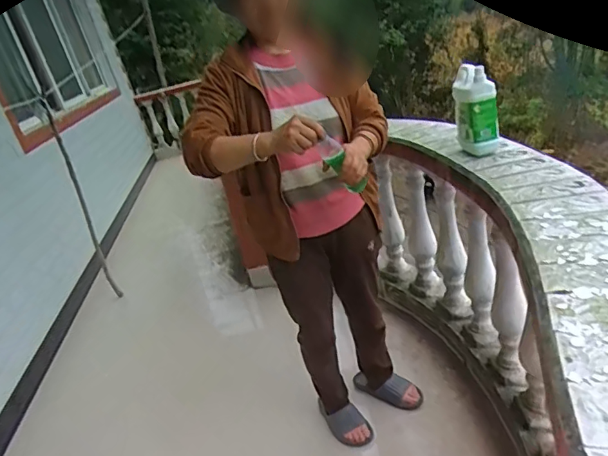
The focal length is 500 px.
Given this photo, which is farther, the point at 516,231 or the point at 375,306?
the point at 375,306

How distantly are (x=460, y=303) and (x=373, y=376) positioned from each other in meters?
0.443

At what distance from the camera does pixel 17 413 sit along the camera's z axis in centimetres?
212.0

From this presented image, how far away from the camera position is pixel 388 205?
7.292ft

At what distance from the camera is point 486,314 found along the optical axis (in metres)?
1.664

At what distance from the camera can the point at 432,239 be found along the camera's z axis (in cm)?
211.0

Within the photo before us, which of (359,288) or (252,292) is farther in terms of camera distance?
(252,292)

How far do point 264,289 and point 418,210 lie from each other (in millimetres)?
1096

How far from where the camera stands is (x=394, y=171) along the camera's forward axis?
2.149 meters

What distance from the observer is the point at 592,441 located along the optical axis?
0.534 m

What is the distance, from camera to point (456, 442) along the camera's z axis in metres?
1.575

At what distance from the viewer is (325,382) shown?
5.557ft

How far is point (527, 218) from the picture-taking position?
103.8cm

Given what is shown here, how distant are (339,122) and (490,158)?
0.460 metres

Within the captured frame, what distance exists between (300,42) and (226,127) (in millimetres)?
289

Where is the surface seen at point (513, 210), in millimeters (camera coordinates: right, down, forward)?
(448, -37, 1080)

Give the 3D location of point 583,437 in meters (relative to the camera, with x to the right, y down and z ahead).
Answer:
(0.300, 0.224, 0.541)

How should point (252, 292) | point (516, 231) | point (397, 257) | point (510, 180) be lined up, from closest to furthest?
point (516, 231) → point (510, 180) → point (397, 257) → point (252, 292)

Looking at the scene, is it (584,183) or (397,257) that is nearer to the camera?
(584,183)

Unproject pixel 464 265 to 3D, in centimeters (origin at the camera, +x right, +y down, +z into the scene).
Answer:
(58.6, 13.8, 184.5)

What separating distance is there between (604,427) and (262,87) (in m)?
1.026

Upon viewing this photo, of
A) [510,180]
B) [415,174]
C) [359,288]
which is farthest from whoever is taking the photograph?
[415,174]

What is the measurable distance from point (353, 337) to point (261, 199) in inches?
27.03
